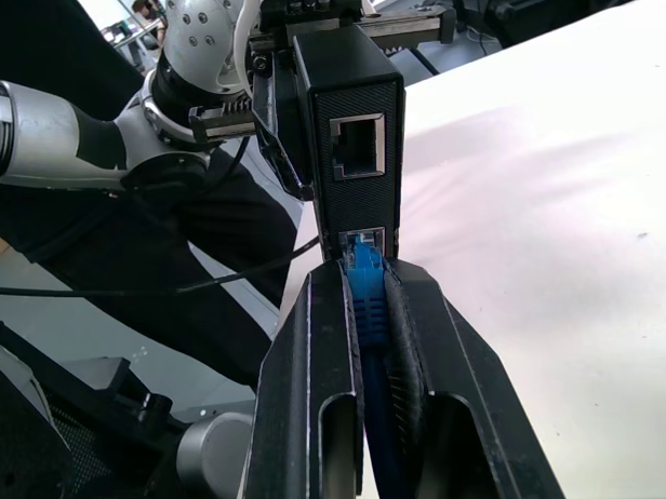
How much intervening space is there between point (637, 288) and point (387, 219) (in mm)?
189

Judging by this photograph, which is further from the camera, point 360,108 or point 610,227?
point 610,227

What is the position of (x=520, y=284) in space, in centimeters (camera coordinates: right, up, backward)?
(11.3, -2.1, -25.7)

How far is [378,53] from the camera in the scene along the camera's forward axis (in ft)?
0.31

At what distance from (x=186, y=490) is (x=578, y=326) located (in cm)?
35.8

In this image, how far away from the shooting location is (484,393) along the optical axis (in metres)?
0.06

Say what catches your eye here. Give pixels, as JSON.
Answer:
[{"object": "blue Ethernet cable", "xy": [364, 307]}]

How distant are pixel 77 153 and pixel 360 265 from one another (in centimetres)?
26.8

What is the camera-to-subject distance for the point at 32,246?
0.58m

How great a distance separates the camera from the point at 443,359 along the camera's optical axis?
0.212ft

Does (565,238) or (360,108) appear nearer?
(360,108)

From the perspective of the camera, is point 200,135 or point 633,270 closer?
point 200,135

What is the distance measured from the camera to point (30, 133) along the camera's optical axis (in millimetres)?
261

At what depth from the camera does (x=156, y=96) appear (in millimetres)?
280

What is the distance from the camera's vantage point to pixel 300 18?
0.14m

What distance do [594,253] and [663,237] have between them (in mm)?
34

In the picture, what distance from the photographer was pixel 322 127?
8.9 centimetres

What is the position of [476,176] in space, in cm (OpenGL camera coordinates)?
(11.9, 6.1, -35.5)
